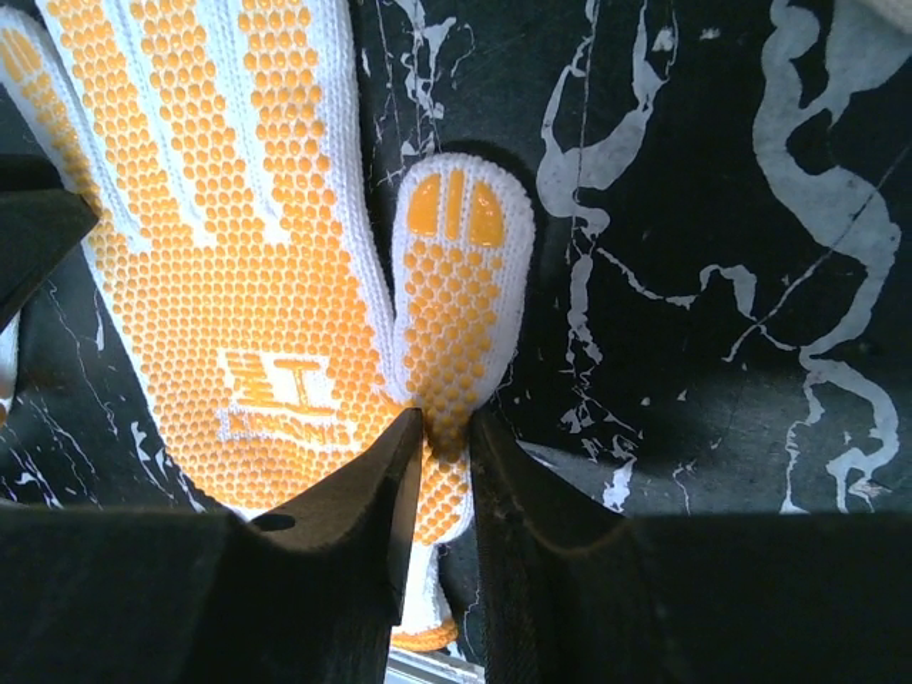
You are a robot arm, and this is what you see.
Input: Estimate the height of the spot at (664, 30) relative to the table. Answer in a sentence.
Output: Its height is 0.0 in.
